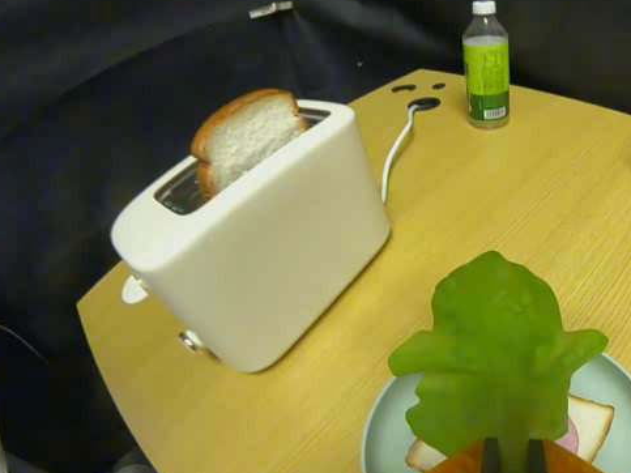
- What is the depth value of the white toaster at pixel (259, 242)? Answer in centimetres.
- About 31.3 centimetres.
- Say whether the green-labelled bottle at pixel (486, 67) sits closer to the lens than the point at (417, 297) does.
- No.
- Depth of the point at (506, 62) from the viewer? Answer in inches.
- About 19.9 inches.
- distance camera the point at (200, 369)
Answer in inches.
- About 15.8 inches.
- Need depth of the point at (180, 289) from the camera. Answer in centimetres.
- About 28.5 centimetres.
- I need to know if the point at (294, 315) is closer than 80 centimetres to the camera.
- Yes.
